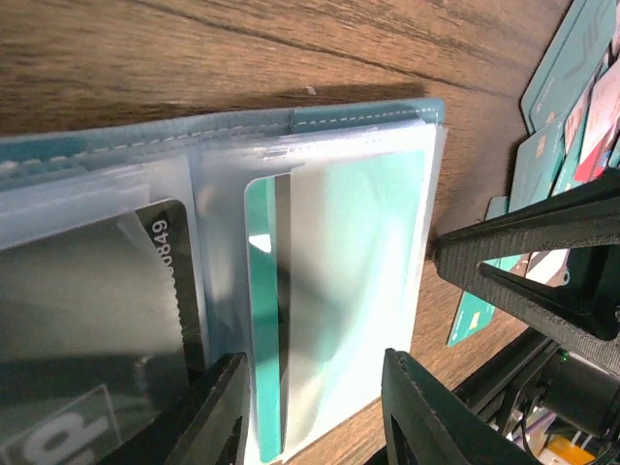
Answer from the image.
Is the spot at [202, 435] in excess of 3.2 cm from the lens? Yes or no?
Yes
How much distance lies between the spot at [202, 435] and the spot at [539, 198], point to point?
As the crow flies, the spot at [202, 435] to the spot at [539, 198] is 22.9 cm.
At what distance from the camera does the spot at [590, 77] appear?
The spot at [590, 77] sits 21.3 cm from the camera.
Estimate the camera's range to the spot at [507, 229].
In camera coordinates, the spot at [507, 229] has a depth of 13.9 cm.
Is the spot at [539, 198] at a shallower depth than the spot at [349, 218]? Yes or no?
No
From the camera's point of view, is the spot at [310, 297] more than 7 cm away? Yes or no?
Yes
